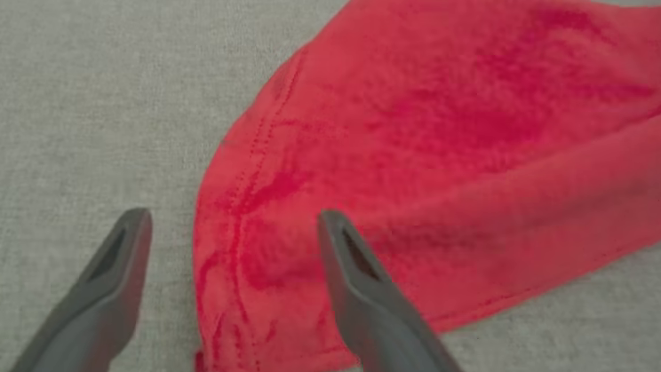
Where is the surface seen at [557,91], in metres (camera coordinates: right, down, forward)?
(0.091, -0.039, 0.197)

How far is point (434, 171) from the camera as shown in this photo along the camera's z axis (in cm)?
17.1

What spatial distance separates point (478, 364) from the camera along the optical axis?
5.72 inches

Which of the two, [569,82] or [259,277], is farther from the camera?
[569,82]

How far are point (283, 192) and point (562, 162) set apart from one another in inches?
3.69

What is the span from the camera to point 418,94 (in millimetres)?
183

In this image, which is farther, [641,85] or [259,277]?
[641,85]

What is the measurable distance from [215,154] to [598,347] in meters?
0.143

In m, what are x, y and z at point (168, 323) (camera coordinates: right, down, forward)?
(-0.050, 0.043, 0.128)

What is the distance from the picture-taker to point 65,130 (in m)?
0.168

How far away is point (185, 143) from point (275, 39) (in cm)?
8.5

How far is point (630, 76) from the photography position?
206 mm

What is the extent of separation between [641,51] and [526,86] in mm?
76

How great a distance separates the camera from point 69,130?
0.168m

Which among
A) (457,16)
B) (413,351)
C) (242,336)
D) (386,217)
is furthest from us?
(457,16)

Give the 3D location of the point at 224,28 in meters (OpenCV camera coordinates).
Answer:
(-0.057, -0.085, 0.228)

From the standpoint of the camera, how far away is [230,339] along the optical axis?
123 millimetres

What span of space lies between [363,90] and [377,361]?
0.412 feet

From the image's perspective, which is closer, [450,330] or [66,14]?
[450,330]

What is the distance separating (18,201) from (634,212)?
221mm

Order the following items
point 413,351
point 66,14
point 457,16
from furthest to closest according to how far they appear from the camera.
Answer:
point 66,14, point 457,16, point 413,351

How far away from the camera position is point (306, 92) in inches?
6.93

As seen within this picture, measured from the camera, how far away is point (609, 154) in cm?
16.3
